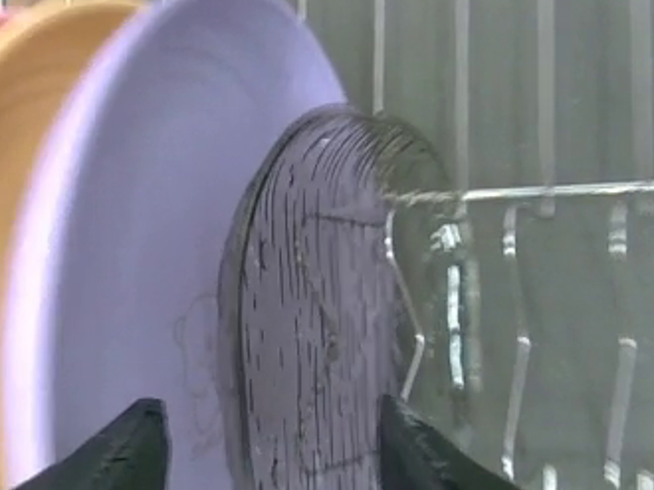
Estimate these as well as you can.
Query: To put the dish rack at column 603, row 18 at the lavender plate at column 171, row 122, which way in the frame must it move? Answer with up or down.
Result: Down.
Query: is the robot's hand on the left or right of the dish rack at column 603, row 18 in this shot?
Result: Left.
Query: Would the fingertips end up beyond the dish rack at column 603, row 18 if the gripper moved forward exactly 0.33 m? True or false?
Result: True.
